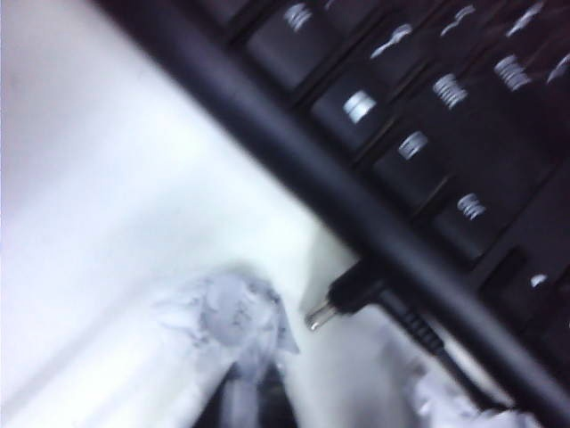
What's the z-distance of the crumpled paper at (233, 311) from the camera? (in cm) Answer: 11.7 centimetres
How far from the camera would you say point (429, 178) is? (in cm) Answer: 11.4 centimetres
Please report the distance between the lens and point (85, 387). (in cm) Answer: 10.7 centimetres
Could you estimate how far point (556, 143) is from the camera? (in cm) Answer: 12.2 centimetres
How far off is point (484, 236) from whoever took this picture? (in cm) Answer: 11.5 centimetres
Estimate the camera's range to point (166, 384). (in cm) Answer: 11.1 centimetres
